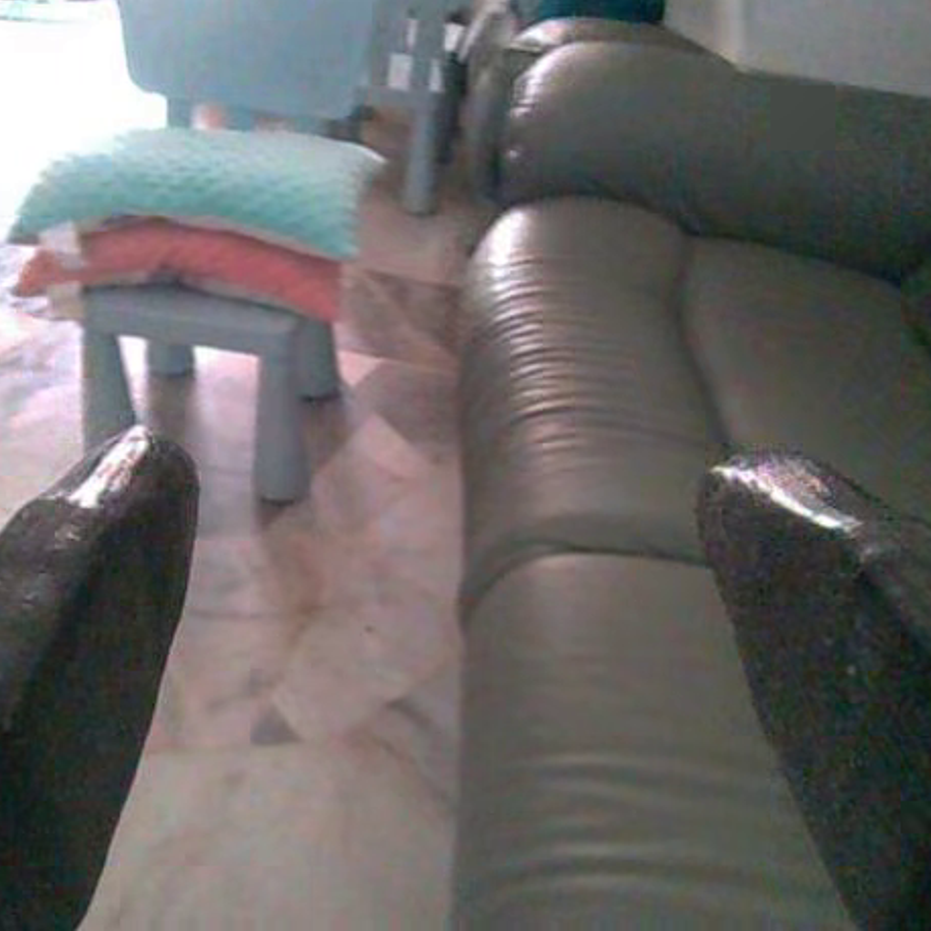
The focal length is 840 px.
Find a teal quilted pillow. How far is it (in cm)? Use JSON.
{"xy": [283, 188], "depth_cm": 100.8}
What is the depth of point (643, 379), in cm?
80.6
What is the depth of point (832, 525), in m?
0.08
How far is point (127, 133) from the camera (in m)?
1.09
